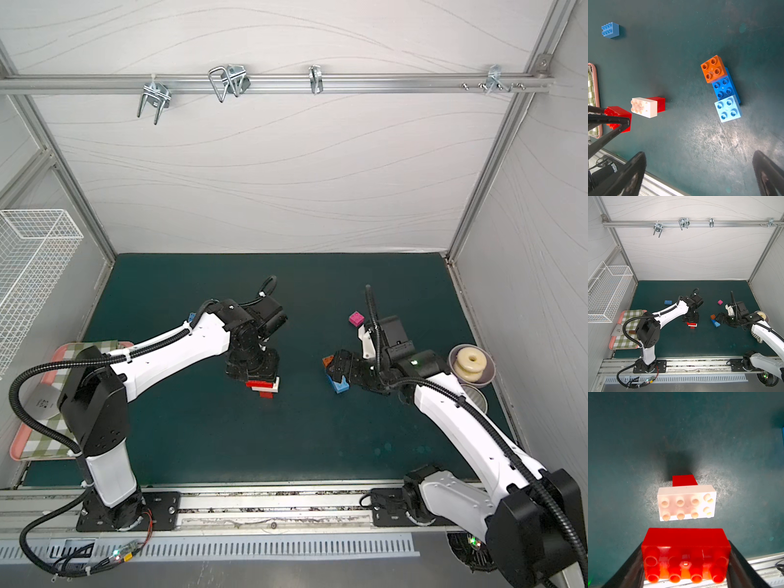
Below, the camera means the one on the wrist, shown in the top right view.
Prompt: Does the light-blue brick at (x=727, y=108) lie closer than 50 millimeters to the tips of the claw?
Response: No

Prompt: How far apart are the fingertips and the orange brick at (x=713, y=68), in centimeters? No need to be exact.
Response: Around 13 centimeters to the orange brick at (x=713, y=68).

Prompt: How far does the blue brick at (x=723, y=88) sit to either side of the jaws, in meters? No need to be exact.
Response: Best guess: 0.05 meters right.

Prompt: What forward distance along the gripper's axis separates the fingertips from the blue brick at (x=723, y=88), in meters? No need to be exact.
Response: About 0.11 meters, forward only.

